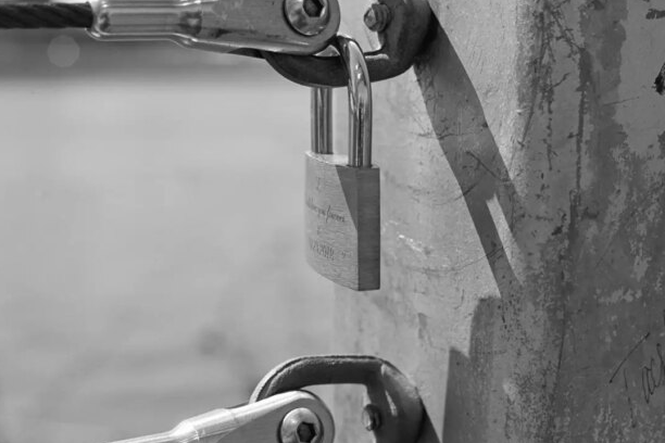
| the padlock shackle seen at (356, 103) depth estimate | 18.5 inches |
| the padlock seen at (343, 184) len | 2.8 inches |
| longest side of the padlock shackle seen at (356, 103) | 1.5 inches |
